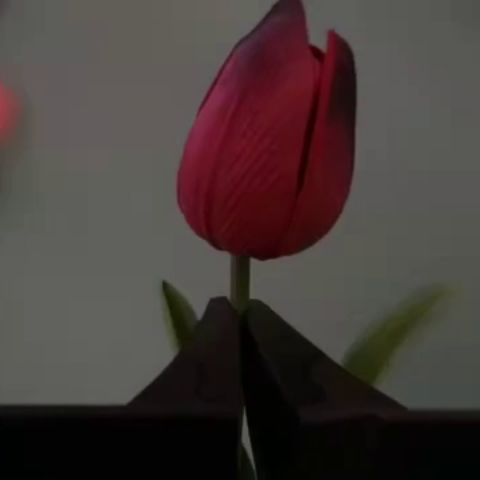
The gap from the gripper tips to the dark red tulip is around 5 cm.
